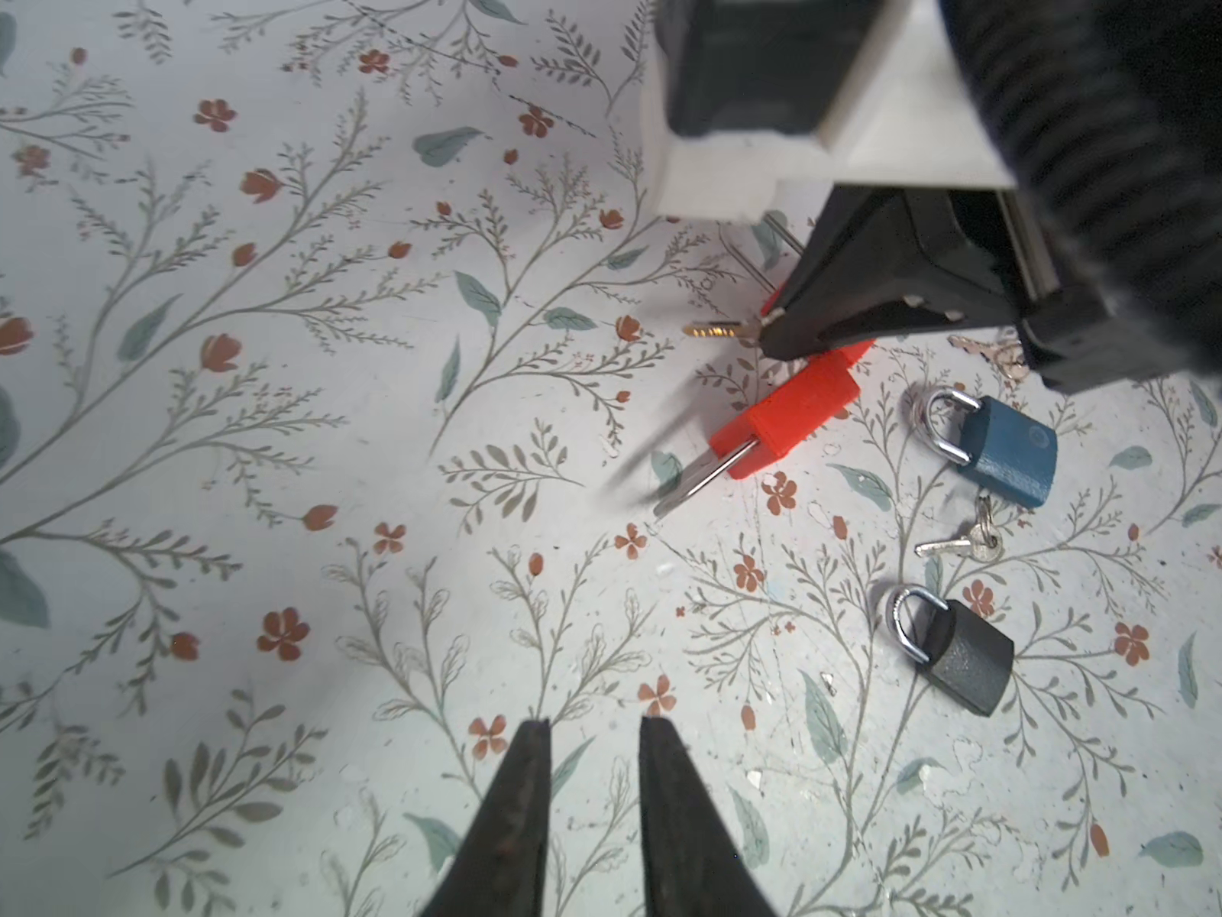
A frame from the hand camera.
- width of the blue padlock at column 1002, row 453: 3.8 centimeters.
